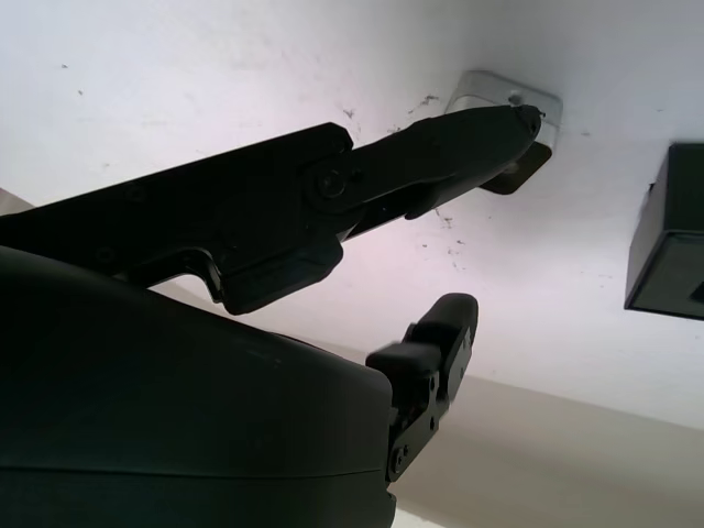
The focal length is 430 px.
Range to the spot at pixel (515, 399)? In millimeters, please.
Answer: 732 mm
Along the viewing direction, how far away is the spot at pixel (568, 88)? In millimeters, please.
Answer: 156 mm
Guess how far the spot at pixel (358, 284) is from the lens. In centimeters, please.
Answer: 43.1 cm
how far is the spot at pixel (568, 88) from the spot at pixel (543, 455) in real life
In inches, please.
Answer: 33.4 in
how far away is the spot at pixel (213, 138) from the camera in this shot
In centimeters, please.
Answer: 26.2 cm
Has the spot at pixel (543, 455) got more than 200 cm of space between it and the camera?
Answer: no
